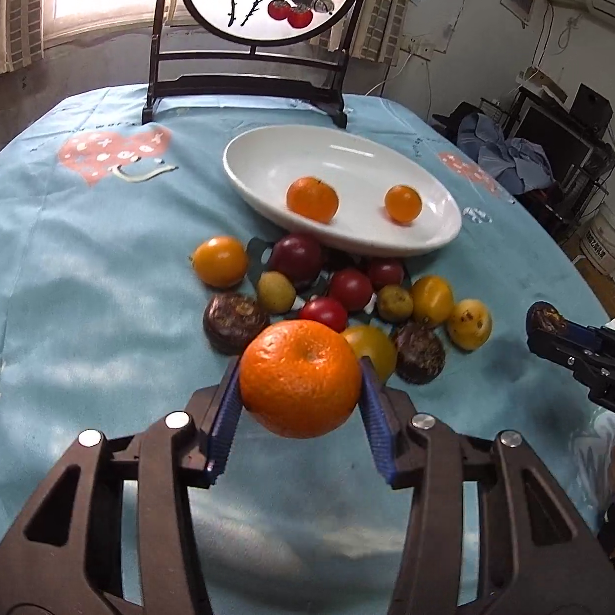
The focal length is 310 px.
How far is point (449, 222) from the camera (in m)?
0.289
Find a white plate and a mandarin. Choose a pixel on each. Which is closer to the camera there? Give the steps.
White plate: at (264, 159), depth ≈ 32.8 cm
Mandarin: at (300, 378), depth ≈ 9.4 cm
Depths: 9.4 < 32.8
Answer: mandarin
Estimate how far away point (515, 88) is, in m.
1.084
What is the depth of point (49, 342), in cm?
14.9
